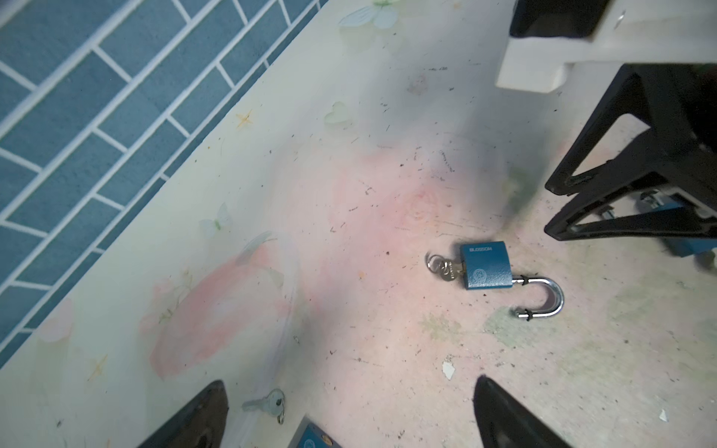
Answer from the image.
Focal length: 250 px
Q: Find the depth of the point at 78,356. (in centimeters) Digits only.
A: 29.2
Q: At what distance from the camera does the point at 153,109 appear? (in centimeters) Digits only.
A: 30.1
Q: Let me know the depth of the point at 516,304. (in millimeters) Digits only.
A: 211
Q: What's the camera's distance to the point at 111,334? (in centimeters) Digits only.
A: 29.1
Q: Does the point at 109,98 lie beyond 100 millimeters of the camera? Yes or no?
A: yes
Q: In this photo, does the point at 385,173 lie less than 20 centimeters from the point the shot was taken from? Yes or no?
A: no
